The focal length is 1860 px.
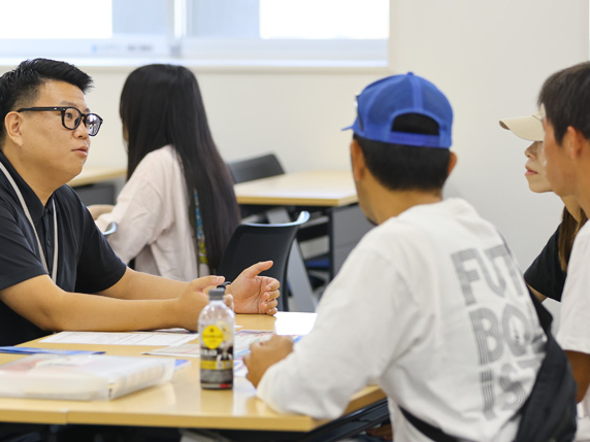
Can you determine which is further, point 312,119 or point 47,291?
point 312,119

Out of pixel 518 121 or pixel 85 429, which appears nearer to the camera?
pixel 85 429

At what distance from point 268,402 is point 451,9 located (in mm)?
7445

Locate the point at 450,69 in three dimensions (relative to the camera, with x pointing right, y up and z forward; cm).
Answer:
(85, 83, 1018)

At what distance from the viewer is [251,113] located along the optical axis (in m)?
10.9

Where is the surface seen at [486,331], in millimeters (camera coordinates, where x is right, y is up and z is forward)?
(288, -166, 2809)

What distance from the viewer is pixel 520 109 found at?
10.0 m

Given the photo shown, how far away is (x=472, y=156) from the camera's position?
10.3 metres

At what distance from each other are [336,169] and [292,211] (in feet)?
5.91

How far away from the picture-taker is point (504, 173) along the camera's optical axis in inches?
400

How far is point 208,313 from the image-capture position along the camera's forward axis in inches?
127

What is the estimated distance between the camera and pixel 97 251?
16.2ft

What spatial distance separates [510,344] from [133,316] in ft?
4.89

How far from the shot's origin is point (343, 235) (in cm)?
883

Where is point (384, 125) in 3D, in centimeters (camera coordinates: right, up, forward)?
(14, 15, 295)

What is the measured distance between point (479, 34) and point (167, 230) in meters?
3.89

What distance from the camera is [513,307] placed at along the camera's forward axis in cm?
291

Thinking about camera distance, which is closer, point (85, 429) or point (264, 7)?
point (85, 429)

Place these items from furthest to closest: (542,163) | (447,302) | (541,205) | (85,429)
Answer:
1. (541,205)
2. (542,163)
3. (85,429)
4. (447,302)

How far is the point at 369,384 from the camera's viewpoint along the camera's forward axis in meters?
3.24

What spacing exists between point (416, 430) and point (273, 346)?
0.39m

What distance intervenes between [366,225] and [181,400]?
649 centimetres

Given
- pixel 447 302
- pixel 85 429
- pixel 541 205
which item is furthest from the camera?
pixel 541 205
